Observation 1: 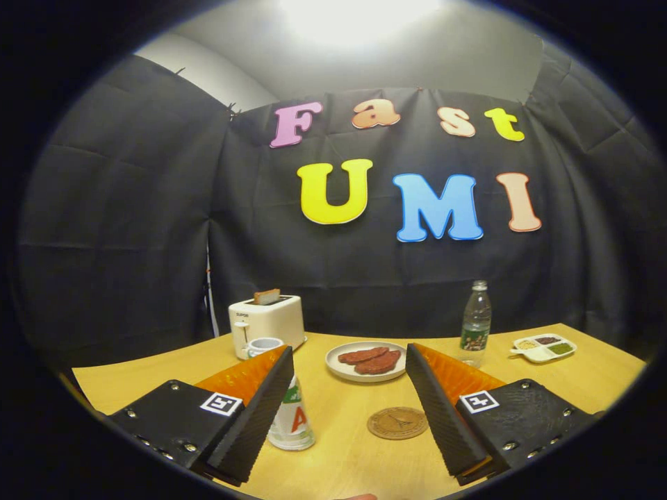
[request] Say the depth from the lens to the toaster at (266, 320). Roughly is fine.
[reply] 42 centimeters
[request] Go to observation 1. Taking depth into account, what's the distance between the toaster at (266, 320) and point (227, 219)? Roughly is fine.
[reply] 66 centimeters
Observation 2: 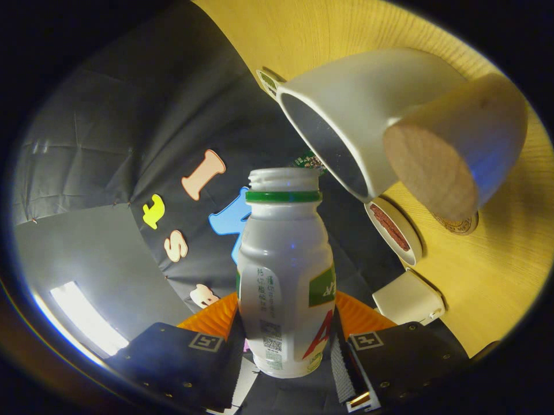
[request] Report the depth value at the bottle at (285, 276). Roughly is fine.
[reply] 8 centimeters
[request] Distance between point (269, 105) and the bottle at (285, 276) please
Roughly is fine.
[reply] 91 centimeters
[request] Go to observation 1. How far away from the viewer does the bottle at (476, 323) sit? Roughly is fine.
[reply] 33 centimeters
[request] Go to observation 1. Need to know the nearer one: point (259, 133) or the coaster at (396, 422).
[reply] the coaster at (396, 422)
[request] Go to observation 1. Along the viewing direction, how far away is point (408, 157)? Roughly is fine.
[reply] 79 centimeters
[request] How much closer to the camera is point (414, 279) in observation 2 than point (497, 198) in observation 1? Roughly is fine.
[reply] 40 centimeters
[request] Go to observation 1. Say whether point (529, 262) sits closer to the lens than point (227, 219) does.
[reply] yes
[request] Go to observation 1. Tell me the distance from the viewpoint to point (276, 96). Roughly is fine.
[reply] 117 centimeters
